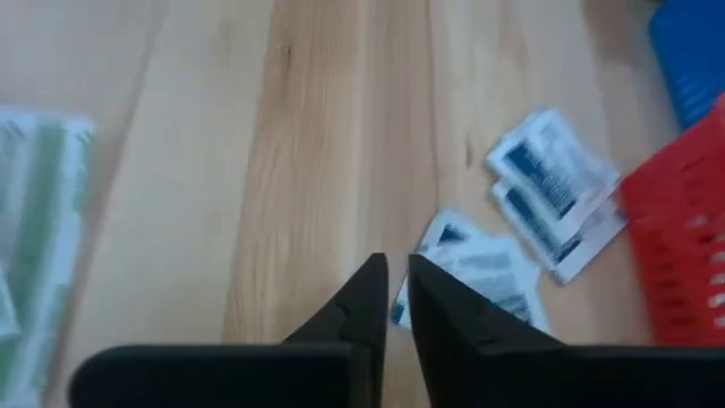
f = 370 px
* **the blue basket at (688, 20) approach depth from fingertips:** 13 cm
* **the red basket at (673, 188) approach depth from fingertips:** 5 cm
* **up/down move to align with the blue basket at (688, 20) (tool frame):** up 8 cm
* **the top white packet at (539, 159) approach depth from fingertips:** 7 cm
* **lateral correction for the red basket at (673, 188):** right
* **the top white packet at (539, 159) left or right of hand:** right
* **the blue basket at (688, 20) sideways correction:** right 17 cm
